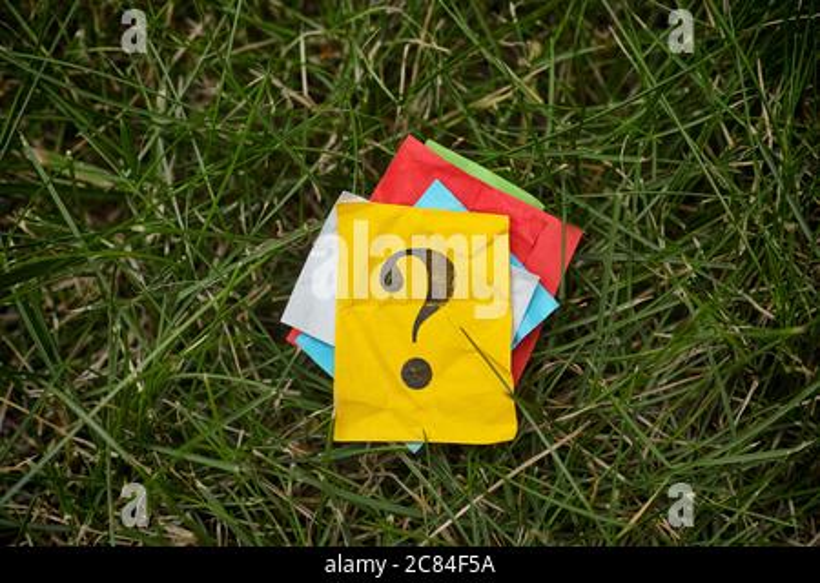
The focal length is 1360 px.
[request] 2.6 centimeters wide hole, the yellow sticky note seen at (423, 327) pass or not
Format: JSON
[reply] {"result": false}
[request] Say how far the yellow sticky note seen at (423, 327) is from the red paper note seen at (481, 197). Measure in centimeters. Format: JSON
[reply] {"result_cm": 4.7}
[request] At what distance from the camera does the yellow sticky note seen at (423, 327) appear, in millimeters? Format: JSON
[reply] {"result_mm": 432}
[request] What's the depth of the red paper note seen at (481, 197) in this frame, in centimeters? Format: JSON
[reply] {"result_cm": 44.0}
